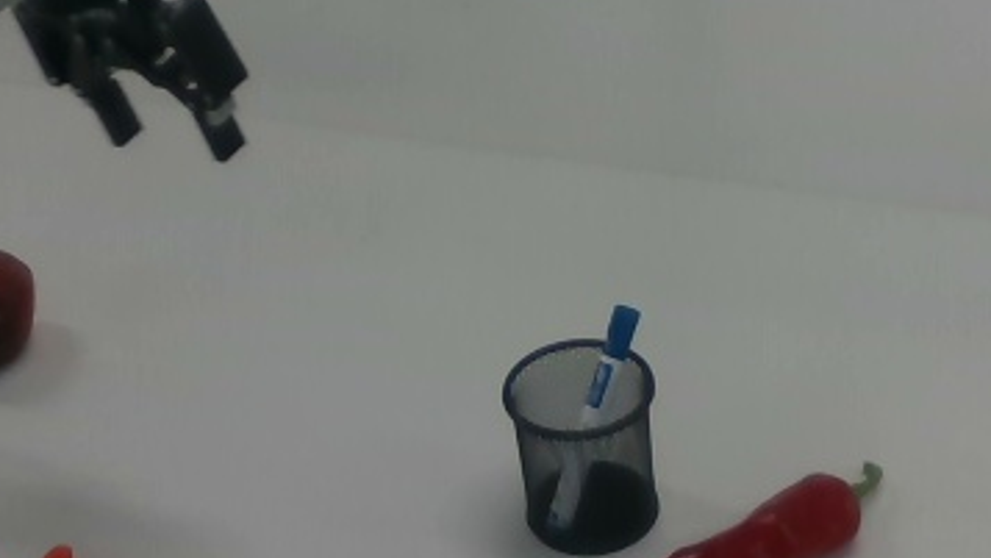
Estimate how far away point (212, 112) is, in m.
0.937
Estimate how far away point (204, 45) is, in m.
0.906
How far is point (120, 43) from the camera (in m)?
0.924
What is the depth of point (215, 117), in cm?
93.9
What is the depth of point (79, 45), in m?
0.946
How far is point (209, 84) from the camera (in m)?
0.910
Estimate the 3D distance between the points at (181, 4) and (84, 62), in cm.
9.4
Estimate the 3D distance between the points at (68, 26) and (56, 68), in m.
0.047
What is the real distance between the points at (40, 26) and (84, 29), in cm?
4.6
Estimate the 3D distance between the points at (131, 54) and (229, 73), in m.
0.055
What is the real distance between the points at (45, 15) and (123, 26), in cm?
4.2
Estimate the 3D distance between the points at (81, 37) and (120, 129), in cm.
8.8
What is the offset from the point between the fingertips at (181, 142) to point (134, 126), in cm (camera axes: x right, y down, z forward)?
-3.3, -1.2, 2.8
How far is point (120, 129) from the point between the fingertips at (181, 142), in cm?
4.5
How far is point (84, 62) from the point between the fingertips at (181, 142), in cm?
7.5
